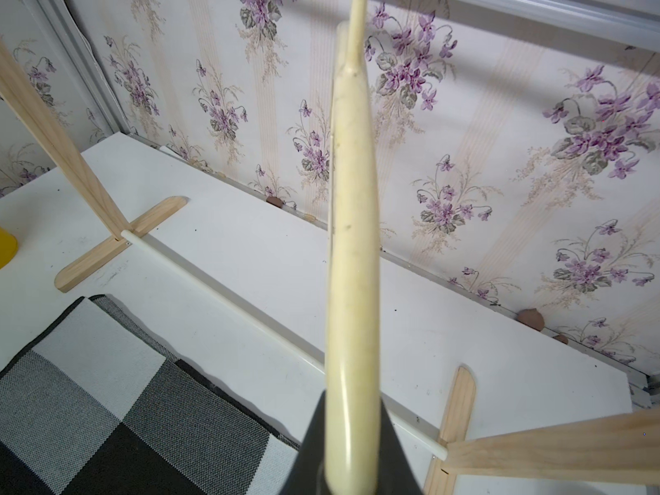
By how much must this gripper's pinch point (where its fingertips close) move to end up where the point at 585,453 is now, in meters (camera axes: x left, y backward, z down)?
(-0.144, -0.059, 0.062)

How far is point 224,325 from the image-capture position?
1.411 ft

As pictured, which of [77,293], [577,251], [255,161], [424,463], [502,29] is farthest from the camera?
[255,161]

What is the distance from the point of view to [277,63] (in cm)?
42.1

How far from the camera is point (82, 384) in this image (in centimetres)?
36.9

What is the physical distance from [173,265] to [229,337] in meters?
0.145

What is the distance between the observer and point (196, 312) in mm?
440

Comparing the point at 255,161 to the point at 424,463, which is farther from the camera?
the point at 255,161

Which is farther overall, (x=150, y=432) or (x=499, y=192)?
(x=499, y=192)

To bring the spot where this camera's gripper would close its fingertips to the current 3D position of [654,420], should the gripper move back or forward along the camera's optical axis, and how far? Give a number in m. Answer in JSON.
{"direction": "forward", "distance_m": 0.032}

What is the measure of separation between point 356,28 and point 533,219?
0.406m

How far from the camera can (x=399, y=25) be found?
1.032 feet

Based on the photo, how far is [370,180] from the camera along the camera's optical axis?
7.0cm

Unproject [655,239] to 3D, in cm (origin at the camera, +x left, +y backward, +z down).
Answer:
(-40.0, -31.8, -0.9)

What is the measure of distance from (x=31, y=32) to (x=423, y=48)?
702mm

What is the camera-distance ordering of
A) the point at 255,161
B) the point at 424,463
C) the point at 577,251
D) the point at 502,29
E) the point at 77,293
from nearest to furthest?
the point at 502,29
the point at 424,463
the point at 577,251
the point at 77,293
the point at 255,161

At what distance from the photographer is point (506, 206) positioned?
0.385m

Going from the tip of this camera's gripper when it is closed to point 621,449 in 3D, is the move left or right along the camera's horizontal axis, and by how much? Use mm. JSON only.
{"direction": "right", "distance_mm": 146}

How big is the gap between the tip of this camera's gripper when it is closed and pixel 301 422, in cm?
31.4

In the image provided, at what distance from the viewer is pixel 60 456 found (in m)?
0.327

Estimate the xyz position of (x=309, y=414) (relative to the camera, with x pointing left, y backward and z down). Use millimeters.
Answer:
(26, -368, 205)

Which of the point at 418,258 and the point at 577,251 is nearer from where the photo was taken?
the point at 577,251

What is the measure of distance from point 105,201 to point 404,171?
1.518 feet

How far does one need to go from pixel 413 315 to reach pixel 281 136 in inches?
14.64

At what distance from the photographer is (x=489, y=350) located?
42.9 cm

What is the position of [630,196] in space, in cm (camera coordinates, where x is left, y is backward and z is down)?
(-35.2, -30.4, -5.6)

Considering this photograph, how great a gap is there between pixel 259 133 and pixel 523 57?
414 mm
